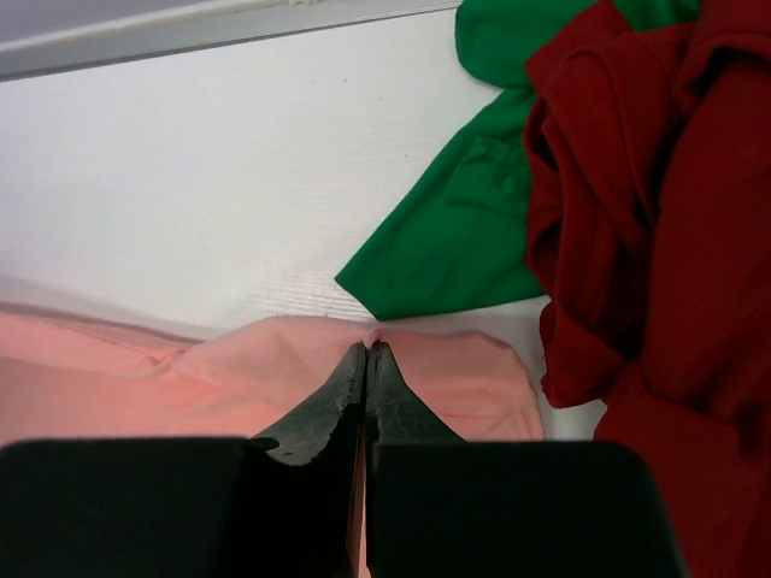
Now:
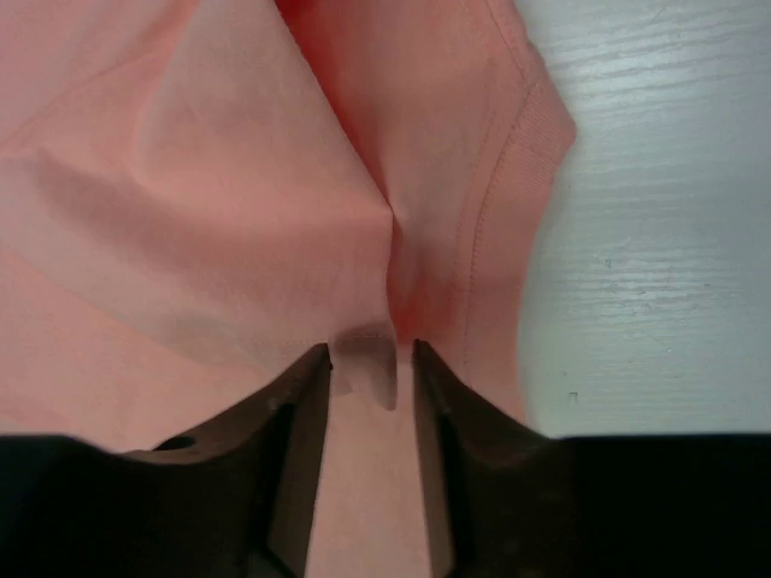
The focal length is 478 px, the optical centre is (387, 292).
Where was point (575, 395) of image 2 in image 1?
out of view
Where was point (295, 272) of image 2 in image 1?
out of view
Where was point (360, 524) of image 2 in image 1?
out of view
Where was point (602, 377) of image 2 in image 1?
out of view
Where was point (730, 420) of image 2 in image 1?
out of view
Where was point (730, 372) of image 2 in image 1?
out of view
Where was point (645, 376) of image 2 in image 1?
out of view
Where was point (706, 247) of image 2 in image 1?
out of view
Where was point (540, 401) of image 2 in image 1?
out of view
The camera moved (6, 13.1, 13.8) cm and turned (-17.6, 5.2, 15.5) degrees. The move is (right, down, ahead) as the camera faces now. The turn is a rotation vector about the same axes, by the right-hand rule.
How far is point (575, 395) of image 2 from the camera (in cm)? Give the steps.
In image 1: out of view, so can't triangulate
Depth ≈ 18.8 cm
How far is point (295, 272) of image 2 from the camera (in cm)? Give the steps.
In image 1: out of view, so can't triangulate
Depth ≈ 17.4 cm
